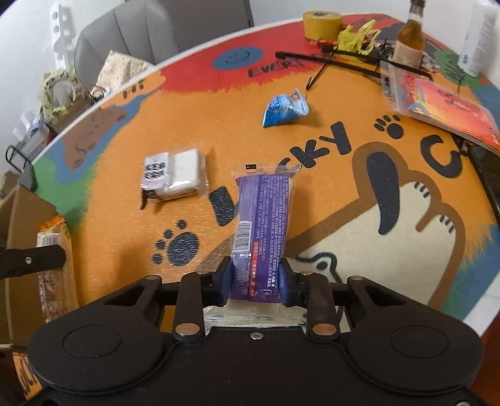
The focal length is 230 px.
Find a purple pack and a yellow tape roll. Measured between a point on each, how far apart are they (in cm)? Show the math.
Purple pack: at (262, 213), depth ≈ 15.4 cm
Yellow tape roll: at (320, 24), depth ≈ 32.7 cm
Difference across the image ≈ 36.6 cm
Depth difference = 32.7 − 15.4 = 17.3 cm
Total distance = √(difference across the image² + depth difference²) = √(36.6² + 17.3²) = 40.5 cm
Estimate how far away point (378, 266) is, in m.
0.182
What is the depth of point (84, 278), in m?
0.222
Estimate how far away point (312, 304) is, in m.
0.072
